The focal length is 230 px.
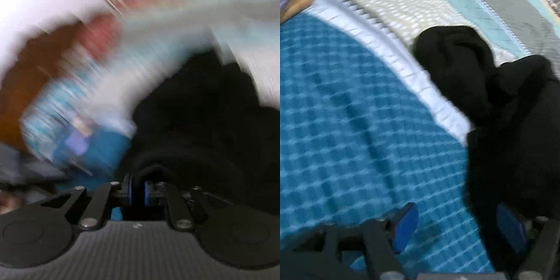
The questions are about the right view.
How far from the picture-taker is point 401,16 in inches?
10.56

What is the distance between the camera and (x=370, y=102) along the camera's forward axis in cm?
18.8

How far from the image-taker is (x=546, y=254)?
0.202ft

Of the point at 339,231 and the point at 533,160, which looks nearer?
the point at 339,231

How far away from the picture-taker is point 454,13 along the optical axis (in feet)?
1.314

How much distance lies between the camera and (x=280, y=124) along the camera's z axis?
0.462 feet

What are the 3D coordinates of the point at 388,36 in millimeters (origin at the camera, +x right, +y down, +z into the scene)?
(-36, -107, 226)

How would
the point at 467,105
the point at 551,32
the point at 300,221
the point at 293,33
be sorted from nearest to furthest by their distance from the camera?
the point at 300,221 < the point at 293,33 < the point at 467,105 < the point at 551,32

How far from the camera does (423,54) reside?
0.253 metres

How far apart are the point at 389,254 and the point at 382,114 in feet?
0.438

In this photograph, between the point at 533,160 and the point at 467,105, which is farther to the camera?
the point at 467,105

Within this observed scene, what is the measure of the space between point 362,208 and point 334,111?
0.074m

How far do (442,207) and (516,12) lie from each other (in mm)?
556

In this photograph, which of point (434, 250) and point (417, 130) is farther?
point (417, 130)

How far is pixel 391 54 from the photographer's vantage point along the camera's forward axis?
223 mm

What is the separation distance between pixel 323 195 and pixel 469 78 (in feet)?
0.640

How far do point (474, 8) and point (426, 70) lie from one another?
305mm

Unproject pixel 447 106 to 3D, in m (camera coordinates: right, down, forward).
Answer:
(0.028, -0.036, 0.245)

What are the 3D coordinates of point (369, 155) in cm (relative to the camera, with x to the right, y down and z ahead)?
(-3.7, 1.1, 16.7)

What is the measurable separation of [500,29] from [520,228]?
1.626 feet

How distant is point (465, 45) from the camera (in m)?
0.290

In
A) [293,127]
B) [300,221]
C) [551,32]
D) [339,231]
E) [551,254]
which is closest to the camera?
[551,254]

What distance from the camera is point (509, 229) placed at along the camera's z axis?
0.342 feet
